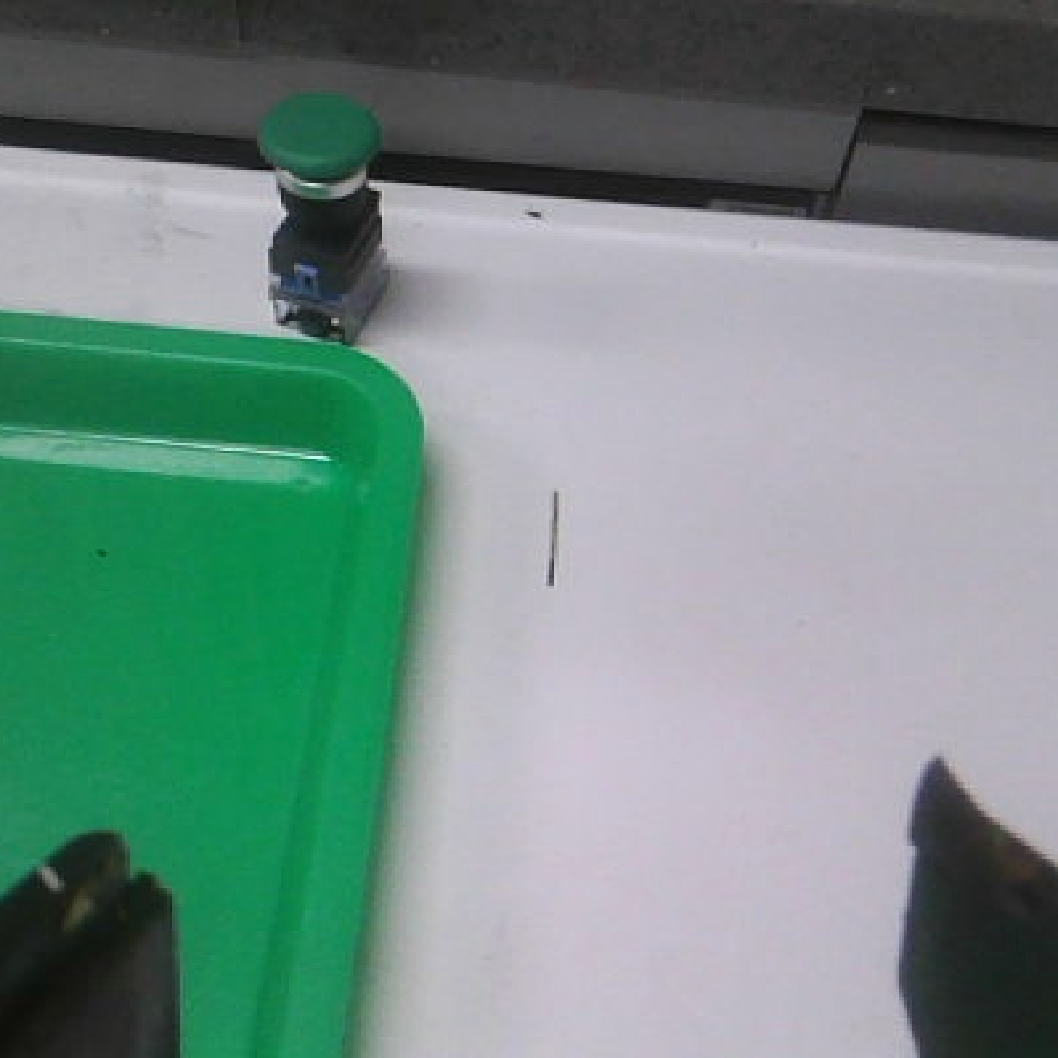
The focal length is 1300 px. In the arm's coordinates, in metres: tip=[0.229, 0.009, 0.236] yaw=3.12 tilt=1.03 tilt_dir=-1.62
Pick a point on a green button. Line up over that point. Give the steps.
Green button: pixel (319, 133)
Spot straight below the gripper: below the picture
Offset right in the picture: about -0.055 m
Offset up in the picture: about 0.307 m
Picture right, in the arm's axes = (cos(yaw), sin(yaw)) = (cos(3.12), sin(3.12)) = (-1.000, 0.022)
Picture up, in the arm's axes = (-sin(yaw), cos(yaw)) = (-0.022, -1.000)
Move = offset right * picture right + offset up * picture up = -0.055 * (-1.000, 0.022) + 0.307 * (-0.022, -1.000) = (0.048, -0.308) m
Target = tip + move = (0.229, 0.009) + (0.048, -0.308) = (0.277, -0.299) m
Distance to move = sqrt(0.048^2 + (-0.308)^2) = 0.312 m
Already lined up (within 0.02 m)? 0.312 >= 0.02, so no
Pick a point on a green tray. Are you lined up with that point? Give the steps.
Green tray: pixel (19, 584)
Spot straight below the gripper: below the picture
Offset right in the picture: about -0.140 m
Offset up in the picture: about 0.188 m
Picture right, in the arm's axes = (cos(yaw), sin(yaw)) = (cos(3.12), sin(3.12)) = (-1.000, 0.022)
Picture up, in the arm's axes = (-sin(yaw), cos(yaw)) = (-0.022, -1.000)
Move = offset right * picture right + offset up * picture up = -0.140 * (-1.000, 0.022) + 0.188 * (-0.022, -1.000) = (0.136, -0.191) m
Target = tip + move = (0.229, 0.009) + (0.136, -0.191) = (0.365, -0.182) m
Distance to move = sqrt(0.136^2 + (-0.191)^2) = 0.234 m
Lined up (within 0.02 m)? 0.234 >= 0.02, so no
